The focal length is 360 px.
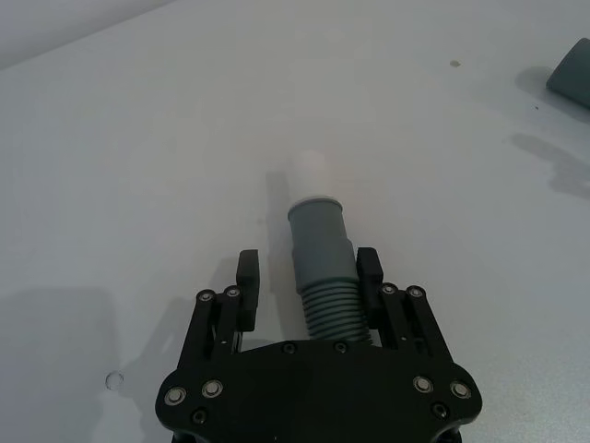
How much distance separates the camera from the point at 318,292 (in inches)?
5.97

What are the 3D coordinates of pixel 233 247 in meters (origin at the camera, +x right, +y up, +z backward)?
(-0.031, -0.013, -0.186)

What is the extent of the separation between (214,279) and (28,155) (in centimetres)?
14.6

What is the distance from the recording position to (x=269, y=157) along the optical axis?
215 millimetres

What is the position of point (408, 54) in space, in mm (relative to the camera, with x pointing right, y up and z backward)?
(83, 122, -262)

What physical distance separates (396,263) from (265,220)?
7.1 cm

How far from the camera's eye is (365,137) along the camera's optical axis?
0.22 meters

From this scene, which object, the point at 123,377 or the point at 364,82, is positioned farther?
the point at 364,82

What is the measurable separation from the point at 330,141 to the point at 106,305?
15.0 centimetres

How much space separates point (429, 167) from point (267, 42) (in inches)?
6.06

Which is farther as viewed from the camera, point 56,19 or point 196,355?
point 56,19

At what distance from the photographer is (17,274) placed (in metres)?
0.18

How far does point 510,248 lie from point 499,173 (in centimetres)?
4.9

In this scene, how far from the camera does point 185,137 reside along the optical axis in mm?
222

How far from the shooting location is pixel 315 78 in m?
0.25

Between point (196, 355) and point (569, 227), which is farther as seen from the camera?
point (569, 227)

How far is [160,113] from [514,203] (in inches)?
8.54

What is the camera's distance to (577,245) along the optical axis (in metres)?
0.18

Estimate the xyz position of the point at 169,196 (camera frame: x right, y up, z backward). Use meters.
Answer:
(-0.069, 0.015, -0.201)

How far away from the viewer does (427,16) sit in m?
0.29

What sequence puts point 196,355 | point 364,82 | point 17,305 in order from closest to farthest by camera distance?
point 196,355
point 17,305
point 364,82

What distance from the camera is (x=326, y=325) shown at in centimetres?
14.5

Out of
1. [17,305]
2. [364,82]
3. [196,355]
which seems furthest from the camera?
[364,82]
